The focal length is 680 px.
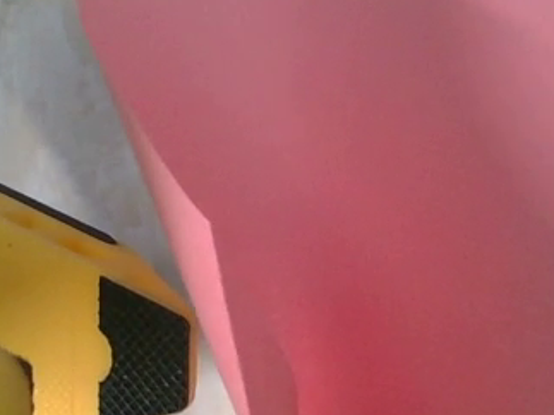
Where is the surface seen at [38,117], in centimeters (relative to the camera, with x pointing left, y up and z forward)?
(7.4, 2.8, 21.5)

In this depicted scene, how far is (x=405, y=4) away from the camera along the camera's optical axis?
10.6cm

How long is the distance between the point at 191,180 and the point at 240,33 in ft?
0.105

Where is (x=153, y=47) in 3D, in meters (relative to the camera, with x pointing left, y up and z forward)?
(0.029, 0.037, 0.164)

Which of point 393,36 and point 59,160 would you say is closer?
point 393,36

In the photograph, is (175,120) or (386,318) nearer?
(386,318)

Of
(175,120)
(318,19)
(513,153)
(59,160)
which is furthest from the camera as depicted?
(59,160)

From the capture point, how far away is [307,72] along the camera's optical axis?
121 mm

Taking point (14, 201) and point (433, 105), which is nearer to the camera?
point (433, 105)

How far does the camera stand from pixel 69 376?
0.330 feet

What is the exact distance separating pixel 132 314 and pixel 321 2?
0.062 metres

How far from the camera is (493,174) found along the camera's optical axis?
0.091 meters

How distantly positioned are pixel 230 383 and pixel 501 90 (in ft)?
0.227

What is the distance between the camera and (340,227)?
0.367 ft

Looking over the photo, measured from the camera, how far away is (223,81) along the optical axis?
14.1 centimetres

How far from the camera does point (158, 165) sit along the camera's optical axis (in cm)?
15.7

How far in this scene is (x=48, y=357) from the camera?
0.334 feet

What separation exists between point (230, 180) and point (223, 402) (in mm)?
44

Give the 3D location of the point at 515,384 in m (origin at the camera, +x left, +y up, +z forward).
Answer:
(-0.031, -0.023, 0.084)

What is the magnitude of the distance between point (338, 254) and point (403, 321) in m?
0.017

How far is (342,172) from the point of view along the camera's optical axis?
113mm

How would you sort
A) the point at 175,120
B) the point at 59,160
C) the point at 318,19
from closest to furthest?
the point at 318,19 < the point at 175,120 < the point at 59,160

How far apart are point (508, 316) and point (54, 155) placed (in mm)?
155
